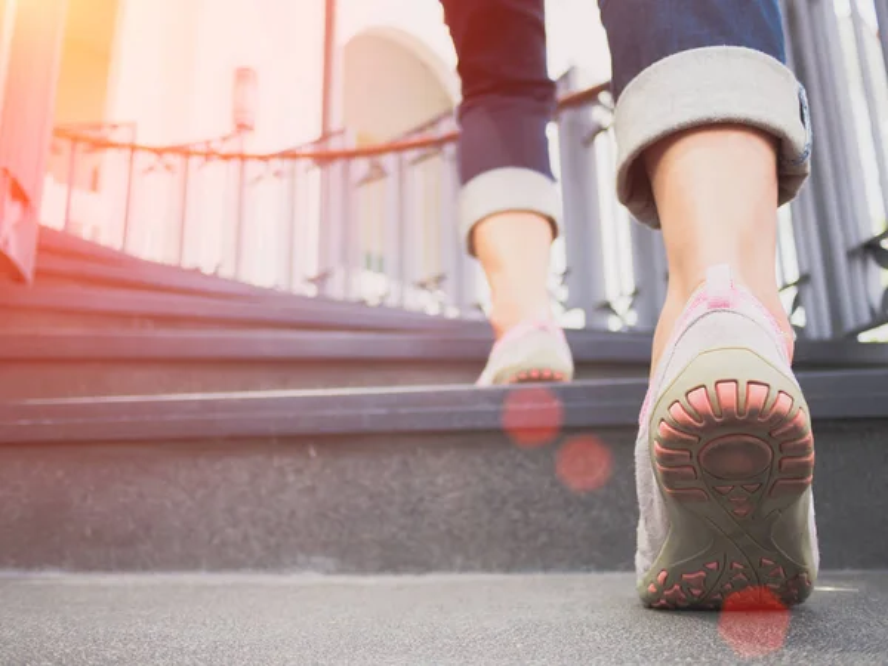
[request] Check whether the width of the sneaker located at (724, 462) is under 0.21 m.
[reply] yes
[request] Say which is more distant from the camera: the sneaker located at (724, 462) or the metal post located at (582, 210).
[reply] the metal post
